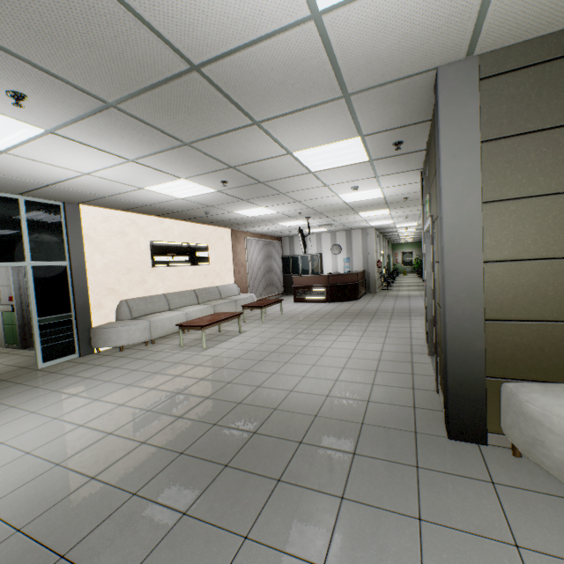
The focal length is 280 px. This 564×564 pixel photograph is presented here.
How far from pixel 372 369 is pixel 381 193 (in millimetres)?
4448

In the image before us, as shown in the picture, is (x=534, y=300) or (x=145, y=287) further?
(x=145, y=287)

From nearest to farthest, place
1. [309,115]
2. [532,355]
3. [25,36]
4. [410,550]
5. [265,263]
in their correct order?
[410,550] < [25,36] < [532,355] < [309,115] < [265,263]

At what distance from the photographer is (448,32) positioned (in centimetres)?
204

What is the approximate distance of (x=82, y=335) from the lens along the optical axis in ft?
20.0

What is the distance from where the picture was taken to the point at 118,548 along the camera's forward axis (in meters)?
1.75

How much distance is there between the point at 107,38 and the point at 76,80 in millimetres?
631

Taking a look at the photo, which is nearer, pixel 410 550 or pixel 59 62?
pixel 410 550

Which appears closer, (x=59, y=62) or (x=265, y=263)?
(x=59, y=62)

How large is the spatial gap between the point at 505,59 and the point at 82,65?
3292mm

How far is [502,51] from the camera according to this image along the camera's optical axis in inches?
88.4

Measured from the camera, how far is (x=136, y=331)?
637 cm

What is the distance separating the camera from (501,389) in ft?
7.79

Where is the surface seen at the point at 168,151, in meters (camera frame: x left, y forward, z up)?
(1.50, 3.73, 1.73)

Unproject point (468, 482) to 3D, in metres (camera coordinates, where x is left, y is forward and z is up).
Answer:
(-1.38, 2.09, -1.49)

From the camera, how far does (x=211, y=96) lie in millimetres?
2613

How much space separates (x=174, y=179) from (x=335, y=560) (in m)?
5.16

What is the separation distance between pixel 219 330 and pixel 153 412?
4215 mm

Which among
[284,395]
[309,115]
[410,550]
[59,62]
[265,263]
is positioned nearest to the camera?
[410,550]

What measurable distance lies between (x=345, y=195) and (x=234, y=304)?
17.4 ft

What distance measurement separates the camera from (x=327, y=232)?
1484 cm

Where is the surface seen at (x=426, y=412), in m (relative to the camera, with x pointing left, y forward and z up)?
(-1.56, 3.06, -1.42)

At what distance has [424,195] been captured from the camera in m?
4.80
